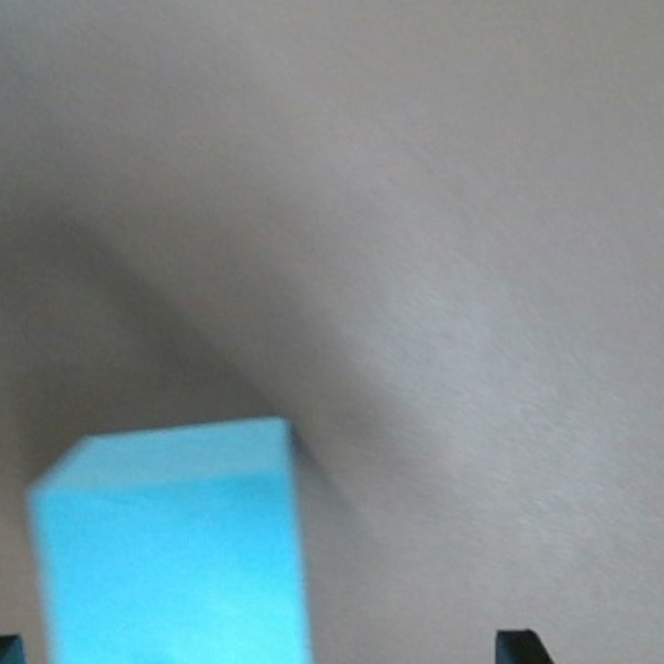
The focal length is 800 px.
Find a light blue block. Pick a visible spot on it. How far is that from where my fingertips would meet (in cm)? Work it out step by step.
Where the fingertips would meet: pixel (262, 642), depth ≈ 16.4 cm
Light blue block: pixel (167, 539), depth ≈ 18.8 cm
Ahead = object depth - fingertip depth = 18.8 - 16.4 = 2.4 cm
Right of the fingertips ≈ -2.4 cm
Down from the fingertips ≈ -1.5 cm
Distance = √(ahead² + right² + down²) = √(2.4² + (-2.4)² + (-1.5)²) = 3.7 cm
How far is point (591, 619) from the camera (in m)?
0.26
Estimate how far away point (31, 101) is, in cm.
23.3
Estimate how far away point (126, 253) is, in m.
0.24
